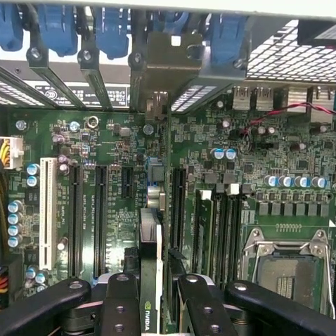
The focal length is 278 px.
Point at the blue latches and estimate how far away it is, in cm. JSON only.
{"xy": [112, 27], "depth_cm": 9.6}
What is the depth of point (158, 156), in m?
0.222
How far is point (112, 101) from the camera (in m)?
0.191
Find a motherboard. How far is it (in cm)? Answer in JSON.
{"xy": [252, 160], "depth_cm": 22.5}
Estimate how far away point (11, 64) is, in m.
0.114
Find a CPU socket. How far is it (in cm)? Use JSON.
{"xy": [284, 262], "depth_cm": 23.1}
